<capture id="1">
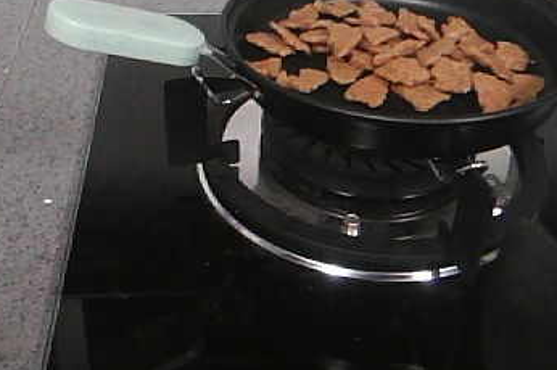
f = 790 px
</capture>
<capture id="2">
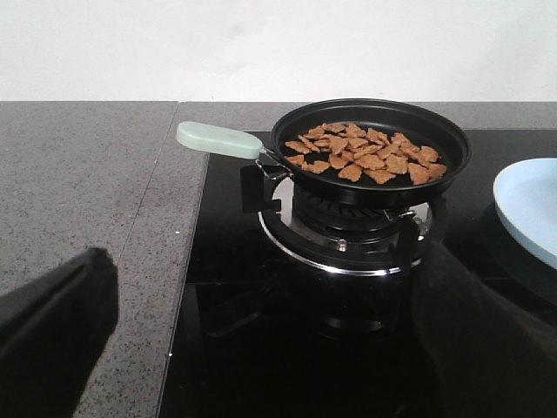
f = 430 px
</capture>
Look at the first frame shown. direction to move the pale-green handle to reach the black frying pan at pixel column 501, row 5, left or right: right
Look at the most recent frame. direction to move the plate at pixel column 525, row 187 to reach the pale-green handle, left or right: left
